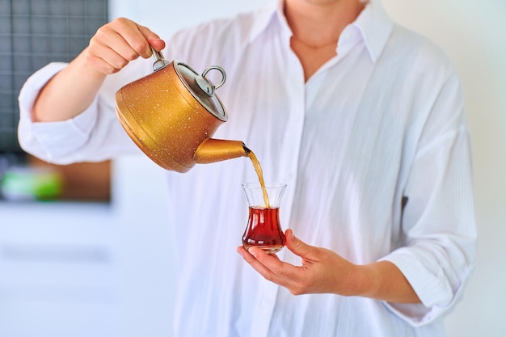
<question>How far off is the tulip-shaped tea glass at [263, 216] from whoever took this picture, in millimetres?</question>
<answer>It's roughly 1408 millimetres from the lens.</answer>
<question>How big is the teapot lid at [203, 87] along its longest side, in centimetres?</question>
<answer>I'd put the teapot lid at [203, 87] at 10.8 centimetres.</answer>
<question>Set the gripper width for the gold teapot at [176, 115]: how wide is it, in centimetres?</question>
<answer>I'd say 15.4 centimetres.</answer>
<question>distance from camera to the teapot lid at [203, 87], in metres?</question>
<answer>I'd estimate 1.411 metres.</answer>
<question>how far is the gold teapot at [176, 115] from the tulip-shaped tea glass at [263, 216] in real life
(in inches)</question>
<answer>Just about 7.2 inches.</answer>
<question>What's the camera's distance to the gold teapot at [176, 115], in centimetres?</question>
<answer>It's roughly 138.5 centimetres from the lens.</answer>
